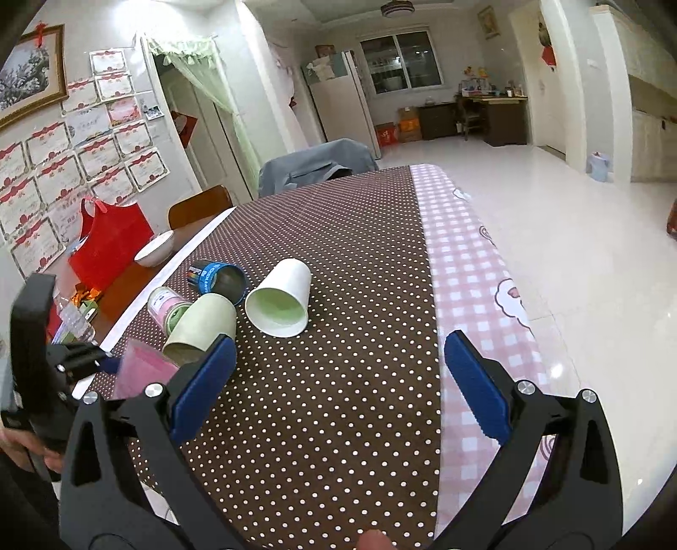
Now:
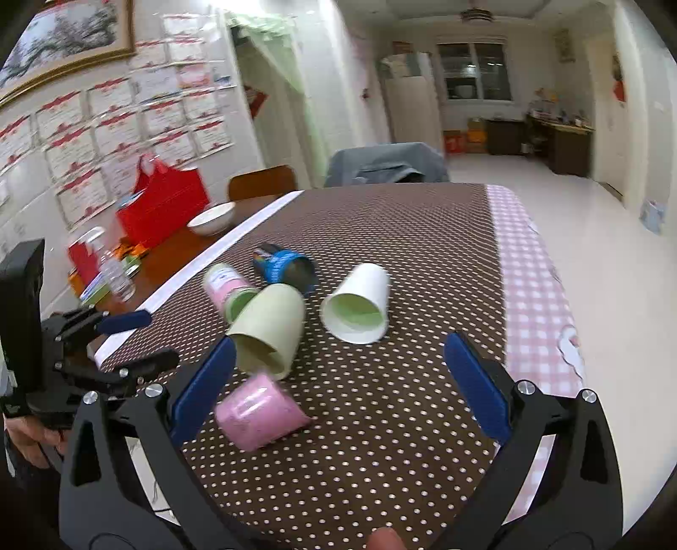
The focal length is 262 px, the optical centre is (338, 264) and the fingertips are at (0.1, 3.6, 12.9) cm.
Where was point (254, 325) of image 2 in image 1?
[188, 333]
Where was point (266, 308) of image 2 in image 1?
[198, 317]
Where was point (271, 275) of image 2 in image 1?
[203, 288]
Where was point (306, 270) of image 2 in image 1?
[238, 278]
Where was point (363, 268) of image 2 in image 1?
[282, 264]
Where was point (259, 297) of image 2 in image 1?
[191, 308]
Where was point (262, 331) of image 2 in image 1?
[195, 338]
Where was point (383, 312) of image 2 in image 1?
[304, 303]
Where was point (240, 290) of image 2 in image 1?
[176, 306]
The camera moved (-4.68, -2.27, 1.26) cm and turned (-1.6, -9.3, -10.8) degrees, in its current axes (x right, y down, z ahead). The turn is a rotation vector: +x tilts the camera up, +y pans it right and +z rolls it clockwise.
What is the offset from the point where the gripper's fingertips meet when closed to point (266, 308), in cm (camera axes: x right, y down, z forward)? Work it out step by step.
Same point in image 1: (198, 317)
Lens distortion: too large to triangulate
Depth by eye ≈ 27.4 cm
Right of the camera ≈ -7.8 cm
Down from the camera ≈ 4.7 cm
From the fingertips = (right, down, depth) − fingertips = (-7.8, 4.7, 27.4) − (0.1, 3.6, 12.9) = (-7.9, 1.1, 14.5) cm
Between the fingers? no
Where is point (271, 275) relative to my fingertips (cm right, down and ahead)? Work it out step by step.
Same point in image 1: (203, 288)
Lens distortion: too large to triangulate
Depth by eye ≈ 36.8 cm
Right of the camera ≈ -9.7 cm
Down from the camera ≈ 1.5 cm
From the fingertips = (right, down, depth) − fingertips = (-9.7, 1.5, 36.8) − (0.1, 3.6, 12.9) = (-9.8, -2.1, 23.9) cm
Between the fingers? no
